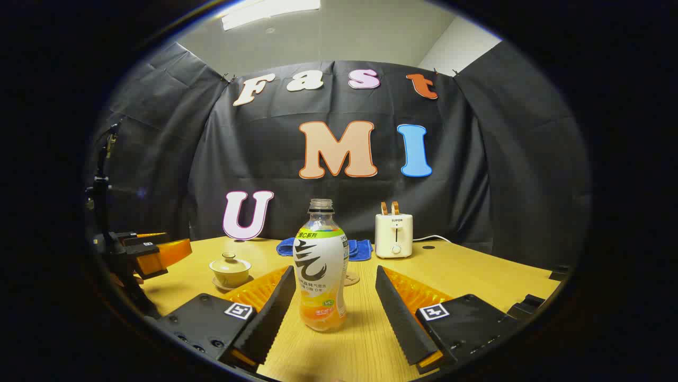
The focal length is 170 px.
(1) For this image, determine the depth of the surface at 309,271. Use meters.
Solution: 0.147 meters
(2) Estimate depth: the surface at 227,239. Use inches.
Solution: 26.1 inches
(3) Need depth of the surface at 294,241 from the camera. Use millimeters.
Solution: 165 millimeters
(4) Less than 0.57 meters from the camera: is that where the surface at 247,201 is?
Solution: nope
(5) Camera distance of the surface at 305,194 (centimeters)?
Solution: 76.7 centimeters
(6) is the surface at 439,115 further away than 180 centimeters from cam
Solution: nope
